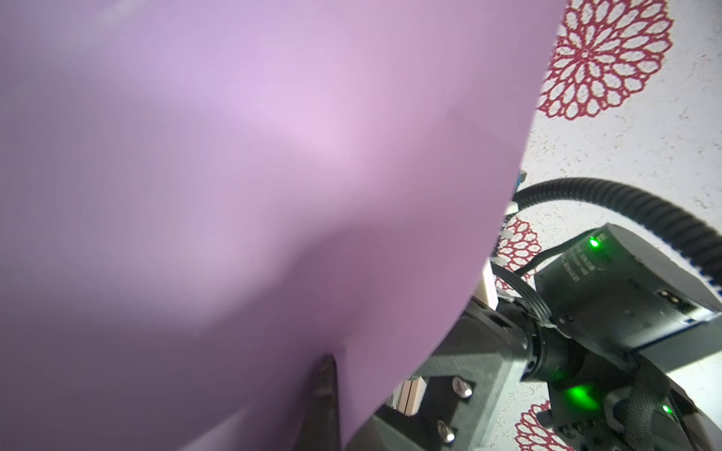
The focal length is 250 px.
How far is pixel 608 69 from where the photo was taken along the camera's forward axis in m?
0.448

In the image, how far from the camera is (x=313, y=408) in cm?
6.7

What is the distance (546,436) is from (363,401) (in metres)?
0.769

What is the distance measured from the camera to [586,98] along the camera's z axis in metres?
0.466

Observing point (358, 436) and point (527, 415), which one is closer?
point (358, 436)

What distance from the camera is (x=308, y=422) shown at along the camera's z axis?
0.207 feet

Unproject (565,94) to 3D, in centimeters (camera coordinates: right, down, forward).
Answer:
(42.0, -22.8, 47.8)

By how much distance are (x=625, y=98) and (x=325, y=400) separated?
67.5 cm

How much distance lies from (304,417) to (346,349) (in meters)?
0.033

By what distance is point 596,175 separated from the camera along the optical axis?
47.4cm

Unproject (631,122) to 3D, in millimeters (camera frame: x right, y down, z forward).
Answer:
(508, -165, 445)

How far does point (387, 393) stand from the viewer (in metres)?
0.078

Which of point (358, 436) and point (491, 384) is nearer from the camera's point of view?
point (358, 436)

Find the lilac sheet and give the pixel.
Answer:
[253, 176]

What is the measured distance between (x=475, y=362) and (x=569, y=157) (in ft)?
1.876

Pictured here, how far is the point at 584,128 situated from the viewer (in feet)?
1.547

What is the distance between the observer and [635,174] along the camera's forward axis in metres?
0.451
